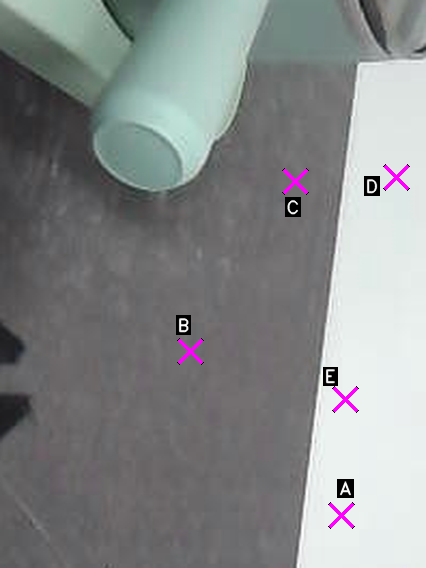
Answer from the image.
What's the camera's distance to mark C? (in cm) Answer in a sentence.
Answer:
Judging by eye, mark C is 66.0 centimeters from the camera.
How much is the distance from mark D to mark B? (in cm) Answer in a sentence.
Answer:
The direct distance between mark D and mark B works out to 28.0 centimeters.
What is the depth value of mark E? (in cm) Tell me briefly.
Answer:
Mark E sits 71.8 centimeters from the camera.
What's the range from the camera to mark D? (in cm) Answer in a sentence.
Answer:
Judging by eye, mark D is 73.4 centimeters from the camera.
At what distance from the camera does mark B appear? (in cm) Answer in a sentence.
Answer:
Seen from the camera, mark B lies at a depth of 52.9 centimeters.
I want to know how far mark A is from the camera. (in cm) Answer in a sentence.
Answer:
The z-distance from the camera to mark A is 70.2 centimeters.
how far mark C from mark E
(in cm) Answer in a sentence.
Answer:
Taking depth into account, mark C and mark E are 17.0 centimeters apart.
